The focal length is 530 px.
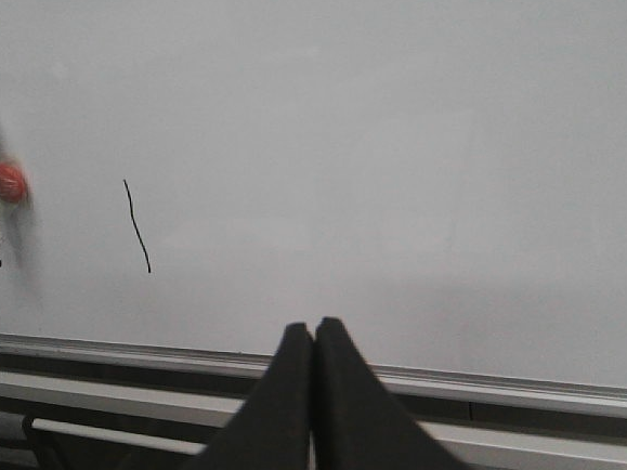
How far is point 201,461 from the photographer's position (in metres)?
0.067

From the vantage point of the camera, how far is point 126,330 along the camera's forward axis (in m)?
0.422

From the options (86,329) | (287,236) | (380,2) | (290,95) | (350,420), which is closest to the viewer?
(350,420)

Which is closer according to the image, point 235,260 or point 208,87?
point 208,87

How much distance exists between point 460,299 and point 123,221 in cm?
23.1

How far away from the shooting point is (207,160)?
32.6cm

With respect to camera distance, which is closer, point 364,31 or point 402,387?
point 364,31

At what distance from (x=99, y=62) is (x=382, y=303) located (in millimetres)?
227

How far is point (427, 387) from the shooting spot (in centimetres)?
34.1

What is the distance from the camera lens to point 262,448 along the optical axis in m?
0.070

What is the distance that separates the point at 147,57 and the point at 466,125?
18.5 cm

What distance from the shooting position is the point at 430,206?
293 millimetres

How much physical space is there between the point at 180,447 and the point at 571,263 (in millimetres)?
360

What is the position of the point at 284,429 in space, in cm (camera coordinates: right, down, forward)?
(-0.4, 2.7, 7.4)

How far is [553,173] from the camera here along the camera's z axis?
0.868 feet

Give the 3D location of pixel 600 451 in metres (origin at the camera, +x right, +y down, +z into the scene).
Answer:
(0.175, 0.132, 0.330)

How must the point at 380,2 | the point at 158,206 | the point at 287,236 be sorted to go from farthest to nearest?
the point at 158,206
the point at 287,236
the point at 380,2

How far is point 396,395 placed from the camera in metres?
0.367

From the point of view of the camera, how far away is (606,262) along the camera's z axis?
27.5 cm

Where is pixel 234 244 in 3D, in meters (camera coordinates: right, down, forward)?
(-0.052, 0.006, 0.348)

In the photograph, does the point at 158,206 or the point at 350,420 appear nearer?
the point at 350,420

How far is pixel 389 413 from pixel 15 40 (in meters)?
0.356

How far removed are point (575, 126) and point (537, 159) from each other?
0.075 feet
